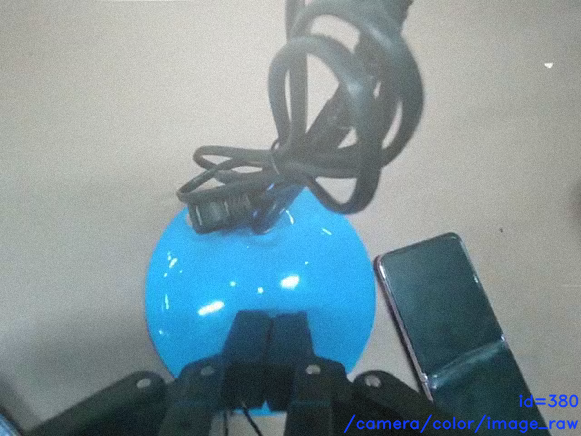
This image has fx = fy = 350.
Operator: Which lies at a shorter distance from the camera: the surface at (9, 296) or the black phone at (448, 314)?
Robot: surface at (9, 296)
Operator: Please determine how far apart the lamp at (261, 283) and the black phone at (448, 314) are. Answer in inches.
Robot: 5.1
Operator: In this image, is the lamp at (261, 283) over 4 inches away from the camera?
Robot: Yes.
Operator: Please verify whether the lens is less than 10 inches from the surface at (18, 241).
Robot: Yes.
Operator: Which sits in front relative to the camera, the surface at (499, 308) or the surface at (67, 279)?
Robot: surface at (67, 279)
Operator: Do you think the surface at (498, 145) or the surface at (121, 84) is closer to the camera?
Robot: surface at (121, 84)
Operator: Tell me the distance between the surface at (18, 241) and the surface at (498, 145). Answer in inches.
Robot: 14.3
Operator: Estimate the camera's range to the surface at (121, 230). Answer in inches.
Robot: 8.0
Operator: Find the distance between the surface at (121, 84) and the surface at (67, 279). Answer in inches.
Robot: 5.1
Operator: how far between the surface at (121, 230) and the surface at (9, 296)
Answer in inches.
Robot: 2.5
